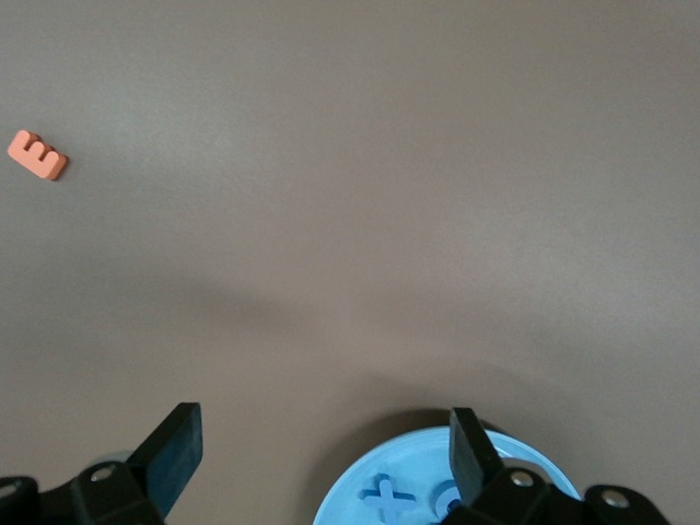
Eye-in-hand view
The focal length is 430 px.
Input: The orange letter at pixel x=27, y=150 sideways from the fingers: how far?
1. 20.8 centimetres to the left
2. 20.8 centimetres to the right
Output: 1
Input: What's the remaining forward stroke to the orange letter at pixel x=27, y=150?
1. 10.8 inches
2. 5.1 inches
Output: 2
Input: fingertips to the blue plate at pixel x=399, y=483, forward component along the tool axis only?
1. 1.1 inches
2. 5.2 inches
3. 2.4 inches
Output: 2
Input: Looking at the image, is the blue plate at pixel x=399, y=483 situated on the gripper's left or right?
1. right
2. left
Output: 1
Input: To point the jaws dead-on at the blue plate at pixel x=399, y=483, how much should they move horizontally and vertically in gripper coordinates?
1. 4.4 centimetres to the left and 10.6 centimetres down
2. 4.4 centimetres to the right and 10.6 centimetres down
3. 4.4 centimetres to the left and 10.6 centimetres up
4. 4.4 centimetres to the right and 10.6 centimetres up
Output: 2
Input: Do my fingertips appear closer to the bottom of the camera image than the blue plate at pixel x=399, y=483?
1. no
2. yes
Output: 1
